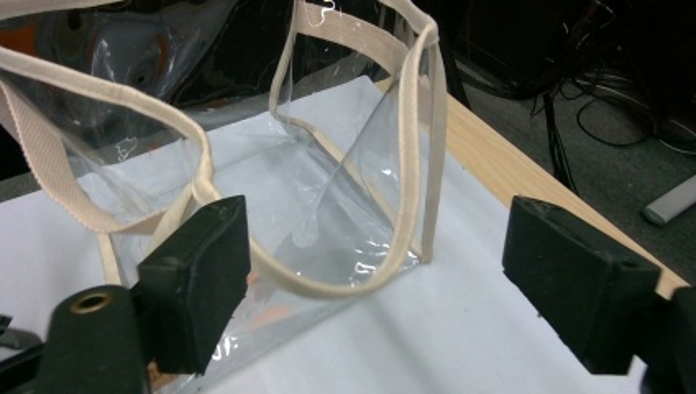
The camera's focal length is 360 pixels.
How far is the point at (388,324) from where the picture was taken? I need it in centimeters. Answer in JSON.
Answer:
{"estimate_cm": 29.0}
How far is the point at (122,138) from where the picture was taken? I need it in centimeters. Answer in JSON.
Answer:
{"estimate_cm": 33.4}
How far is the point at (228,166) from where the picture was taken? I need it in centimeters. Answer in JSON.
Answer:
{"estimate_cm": 39.2}
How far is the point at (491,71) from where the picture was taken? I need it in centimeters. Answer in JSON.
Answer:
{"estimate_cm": 152.3}
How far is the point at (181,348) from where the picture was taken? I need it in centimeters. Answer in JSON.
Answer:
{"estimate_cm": 6.5}
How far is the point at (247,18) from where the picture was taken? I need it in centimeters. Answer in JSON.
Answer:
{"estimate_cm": 29.5}
